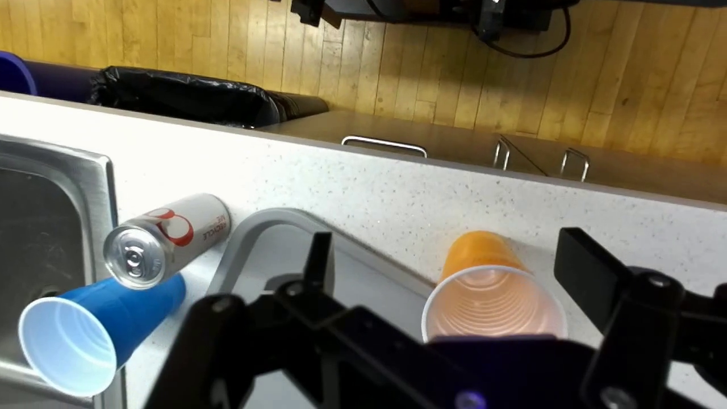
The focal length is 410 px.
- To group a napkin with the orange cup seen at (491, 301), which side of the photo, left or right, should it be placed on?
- Right.
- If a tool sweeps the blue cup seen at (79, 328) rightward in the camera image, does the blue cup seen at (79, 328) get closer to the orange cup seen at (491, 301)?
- Yes.
